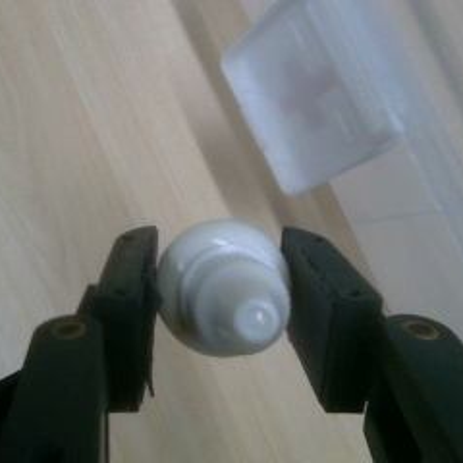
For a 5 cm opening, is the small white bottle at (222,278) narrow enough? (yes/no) yes
